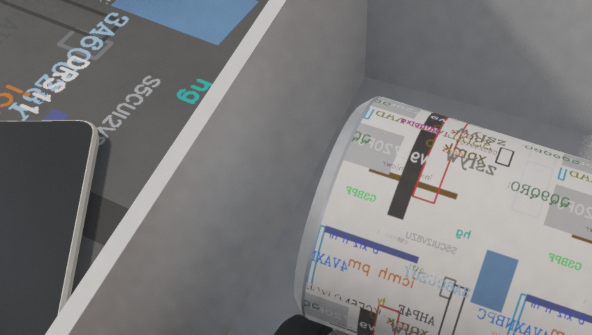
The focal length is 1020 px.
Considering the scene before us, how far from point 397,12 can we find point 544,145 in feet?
0.300

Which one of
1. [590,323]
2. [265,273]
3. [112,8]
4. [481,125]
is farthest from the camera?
[112,8]

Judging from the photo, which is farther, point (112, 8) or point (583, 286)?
point (112, 8)

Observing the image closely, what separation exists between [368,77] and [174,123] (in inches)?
3.88

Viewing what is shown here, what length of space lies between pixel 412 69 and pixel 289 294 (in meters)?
0.136

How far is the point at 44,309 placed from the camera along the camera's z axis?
40.8 centimetres

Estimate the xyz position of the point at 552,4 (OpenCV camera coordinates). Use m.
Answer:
(0.109, -0.069, 0.431)

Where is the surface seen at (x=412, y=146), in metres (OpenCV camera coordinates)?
(0.034, -0.006, 0.292)

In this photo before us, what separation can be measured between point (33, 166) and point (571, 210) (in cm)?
26.6

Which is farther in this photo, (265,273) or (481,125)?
(481,125)

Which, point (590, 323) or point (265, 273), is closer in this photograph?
point (590, 323)

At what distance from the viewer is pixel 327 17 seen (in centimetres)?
41.4

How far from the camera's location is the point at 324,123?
17.95 inches

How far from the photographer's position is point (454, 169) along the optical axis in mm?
287

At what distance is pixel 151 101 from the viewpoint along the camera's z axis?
19.66 inches

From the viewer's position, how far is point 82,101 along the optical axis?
19.70 inches

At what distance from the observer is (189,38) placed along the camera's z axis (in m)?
0.531

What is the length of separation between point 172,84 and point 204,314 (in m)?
0.169

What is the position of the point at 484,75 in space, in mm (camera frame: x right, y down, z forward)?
(88, -43, 473)

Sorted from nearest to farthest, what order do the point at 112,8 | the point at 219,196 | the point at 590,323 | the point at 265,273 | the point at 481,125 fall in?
1. the point at 590,323
2. the point at 219,196
3. the point at 265,273
4. the point at 481,125
5. the point at 112,8

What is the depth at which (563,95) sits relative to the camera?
1.521ft

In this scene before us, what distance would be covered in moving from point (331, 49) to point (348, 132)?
14.4 cm

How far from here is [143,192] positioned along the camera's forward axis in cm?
30.0
